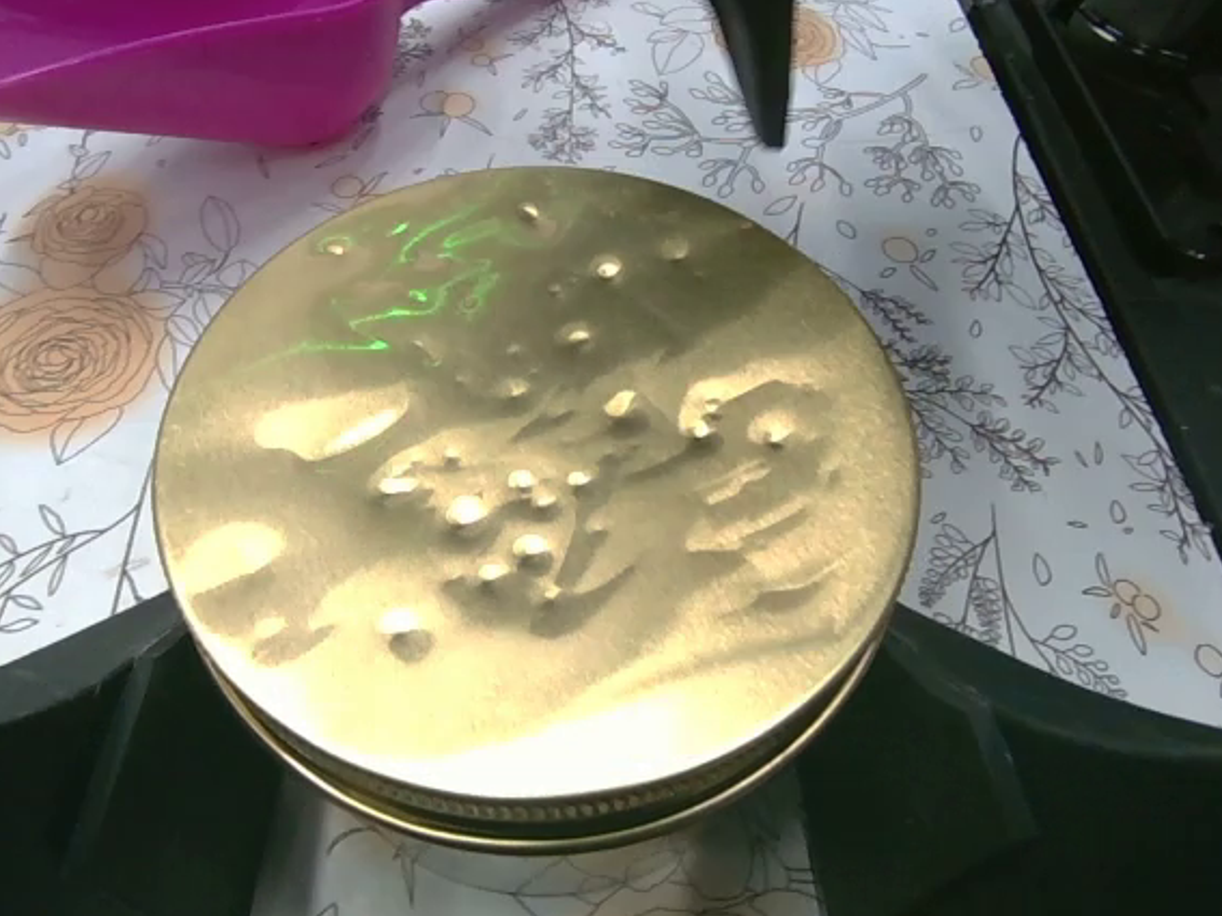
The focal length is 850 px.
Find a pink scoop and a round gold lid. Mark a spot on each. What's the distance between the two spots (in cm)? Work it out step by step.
Pink scoop: pixel (216, 33), depth ≈ 16.4 cm
Round gold lid: pixel (537, 488), depth ≈ 8.4 cm
Difference in the image plane ≈ 10.7 cm
Depth difference = 16.4 − 8.4 = 8.0 cm
Distance = √(difference in the image plane² + depth difference²) = √(10.7² + 8.0²) = 13.4 cm
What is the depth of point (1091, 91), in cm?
24.1
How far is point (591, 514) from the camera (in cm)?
8.3
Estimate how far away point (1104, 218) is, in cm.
21.8
